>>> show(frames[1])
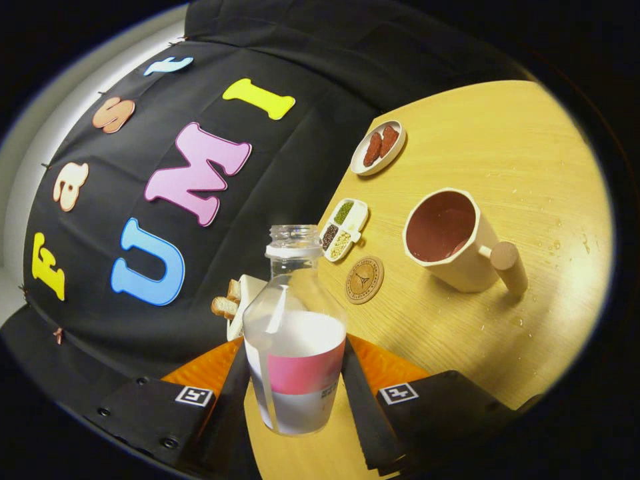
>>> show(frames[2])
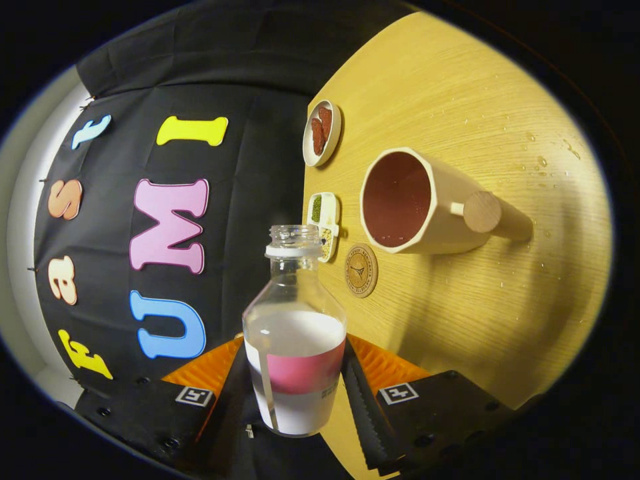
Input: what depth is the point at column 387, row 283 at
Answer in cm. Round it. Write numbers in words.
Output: Twenty-nine centimetres
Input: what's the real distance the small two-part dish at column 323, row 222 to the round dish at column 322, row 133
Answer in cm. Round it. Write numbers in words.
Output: Twenty-nine centimetres
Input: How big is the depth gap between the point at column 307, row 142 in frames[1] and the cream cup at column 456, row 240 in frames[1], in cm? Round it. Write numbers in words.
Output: Fifty-one centimetres
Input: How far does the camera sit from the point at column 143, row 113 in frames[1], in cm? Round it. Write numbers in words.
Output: Forty-eight centimetres
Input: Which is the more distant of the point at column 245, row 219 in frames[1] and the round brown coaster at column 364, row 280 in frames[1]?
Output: The point at column 245, row 219 in frames[1]
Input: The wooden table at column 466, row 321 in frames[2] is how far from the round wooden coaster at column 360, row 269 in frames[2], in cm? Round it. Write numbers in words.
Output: Twenty centimetres
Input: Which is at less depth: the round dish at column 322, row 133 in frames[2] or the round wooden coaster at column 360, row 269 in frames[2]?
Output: The round wooden coaster
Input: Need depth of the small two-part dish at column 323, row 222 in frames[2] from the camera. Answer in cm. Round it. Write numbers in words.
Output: Forty-eight centimetres
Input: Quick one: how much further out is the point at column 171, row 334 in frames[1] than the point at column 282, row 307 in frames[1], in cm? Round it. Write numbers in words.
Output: Forty-nine centimetres
